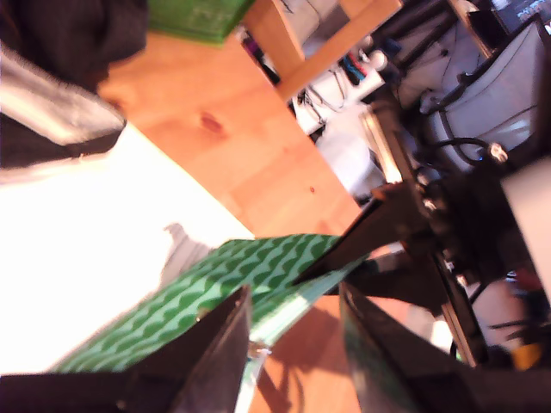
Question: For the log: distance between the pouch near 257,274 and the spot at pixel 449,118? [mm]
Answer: About 2136 mm.

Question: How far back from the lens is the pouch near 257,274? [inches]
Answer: About 10.5 in.

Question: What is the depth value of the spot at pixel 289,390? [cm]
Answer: About 34.5 cm.

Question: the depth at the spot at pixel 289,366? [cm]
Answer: About 35.6 cm.

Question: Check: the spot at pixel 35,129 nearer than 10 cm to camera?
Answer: No.

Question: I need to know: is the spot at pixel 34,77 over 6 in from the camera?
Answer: Yes.

